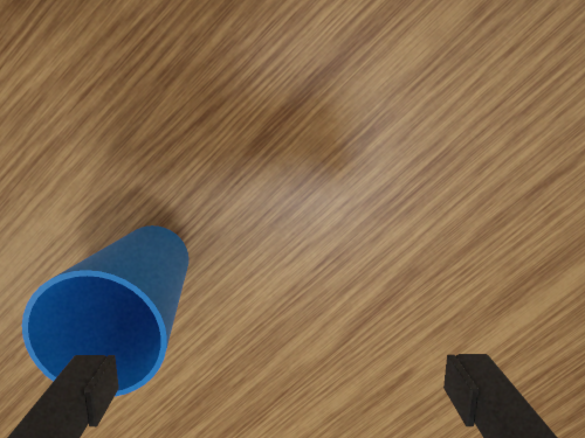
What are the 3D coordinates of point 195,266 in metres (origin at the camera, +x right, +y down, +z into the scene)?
(-0.074, 0.036, 0.316)

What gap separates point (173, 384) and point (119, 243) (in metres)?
0.153

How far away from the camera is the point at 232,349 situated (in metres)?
0.337

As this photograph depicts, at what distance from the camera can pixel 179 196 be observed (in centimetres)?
30.1

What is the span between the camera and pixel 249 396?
350mm

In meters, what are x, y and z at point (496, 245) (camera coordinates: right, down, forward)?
(0.152, 0.020, 0.320)

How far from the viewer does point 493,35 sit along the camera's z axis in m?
0.278

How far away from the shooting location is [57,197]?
0.298m

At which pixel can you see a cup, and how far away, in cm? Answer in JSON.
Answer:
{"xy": [111, 307], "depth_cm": 27.7}

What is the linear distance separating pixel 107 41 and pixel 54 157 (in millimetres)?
88

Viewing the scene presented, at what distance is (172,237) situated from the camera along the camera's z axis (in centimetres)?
29.6

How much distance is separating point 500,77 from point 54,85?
0.982 feet

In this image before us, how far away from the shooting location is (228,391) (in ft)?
1.143

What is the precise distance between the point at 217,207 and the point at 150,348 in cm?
10.8

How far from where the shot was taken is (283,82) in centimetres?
28.1
